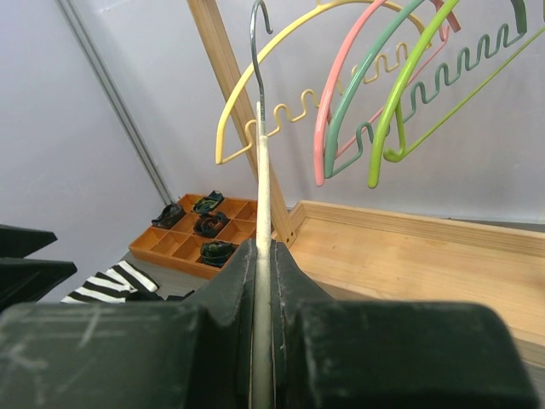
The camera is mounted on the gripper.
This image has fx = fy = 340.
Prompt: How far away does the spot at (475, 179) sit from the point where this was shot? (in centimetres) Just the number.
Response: 70.5

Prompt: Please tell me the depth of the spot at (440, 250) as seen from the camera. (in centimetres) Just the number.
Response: 67.7

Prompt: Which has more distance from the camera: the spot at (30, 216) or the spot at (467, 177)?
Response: spot at (30, 216)

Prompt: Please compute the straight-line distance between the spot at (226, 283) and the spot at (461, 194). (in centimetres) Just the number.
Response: 78.5

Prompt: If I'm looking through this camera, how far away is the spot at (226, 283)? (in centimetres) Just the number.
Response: 9.4

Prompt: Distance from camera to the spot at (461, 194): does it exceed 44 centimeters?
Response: yep

